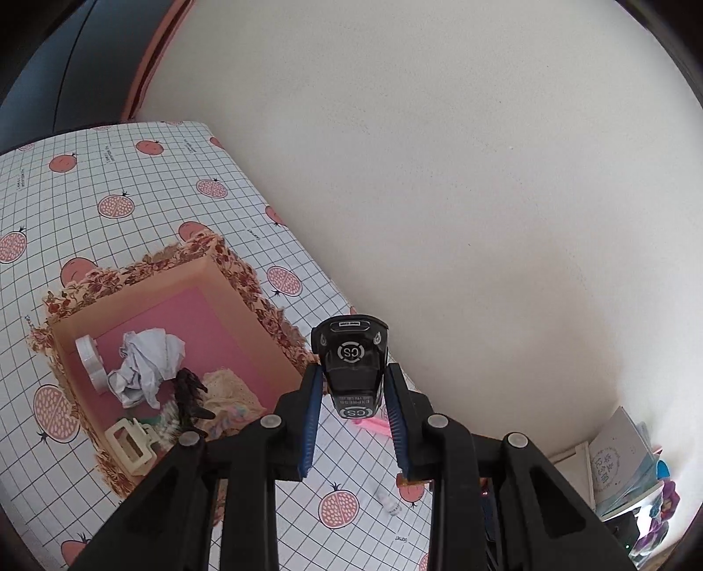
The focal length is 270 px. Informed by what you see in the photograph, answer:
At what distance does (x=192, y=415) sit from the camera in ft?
0.678

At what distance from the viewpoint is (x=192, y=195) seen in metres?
0.427

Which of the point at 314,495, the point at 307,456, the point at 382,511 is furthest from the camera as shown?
the point at 382,511

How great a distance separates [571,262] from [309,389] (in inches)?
20.74

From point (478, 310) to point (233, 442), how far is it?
0.528 meters

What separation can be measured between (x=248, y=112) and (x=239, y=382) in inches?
27.43

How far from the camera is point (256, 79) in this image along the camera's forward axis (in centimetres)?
52.3

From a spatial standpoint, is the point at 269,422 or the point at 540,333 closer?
the point at 269,422

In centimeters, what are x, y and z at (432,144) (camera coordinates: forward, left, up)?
(43.0, -15.5, 29.8)

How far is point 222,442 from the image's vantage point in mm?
71

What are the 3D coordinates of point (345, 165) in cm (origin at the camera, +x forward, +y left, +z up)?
(52.4, 1.1, 29.2)

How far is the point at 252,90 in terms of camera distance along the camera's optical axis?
54.2 centimetres

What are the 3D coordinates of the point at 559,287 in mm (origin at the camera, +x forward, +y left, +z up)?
(406, -404, 29)

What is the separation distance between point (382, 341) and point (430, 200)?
43.9 cm

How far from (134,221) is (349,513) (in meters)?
0.560

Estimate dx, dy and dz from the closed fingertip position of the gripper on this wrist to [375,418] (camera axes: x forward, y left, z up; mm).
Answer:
(280, -41, -156)

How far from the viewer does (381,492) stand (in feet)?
1.172

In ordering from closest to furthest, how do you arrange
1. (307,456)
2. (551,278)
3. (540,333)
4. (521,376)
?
(307,456) < (551,278) < (540,333) < (521,376)

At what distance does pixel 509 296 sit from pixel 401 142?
1.214 feet

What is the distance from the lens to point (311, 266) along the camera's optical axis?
548mm

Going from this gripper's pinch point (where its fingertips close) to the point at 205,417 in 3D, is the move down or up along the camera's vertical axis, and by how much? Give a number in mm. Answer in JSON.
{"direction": "down", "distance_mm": 73}

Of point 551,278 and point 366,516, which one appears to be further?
point 551,278

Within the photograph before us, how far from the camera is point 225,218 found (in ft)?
1.508

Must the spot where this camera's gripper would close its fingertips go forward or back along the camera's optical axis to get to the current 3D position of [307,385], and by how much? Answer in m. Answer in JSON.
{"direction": "back", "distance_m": 0.030}

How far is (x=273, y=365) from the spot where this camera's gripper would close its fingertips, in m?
0.224

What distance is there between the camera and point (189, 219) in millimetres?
399
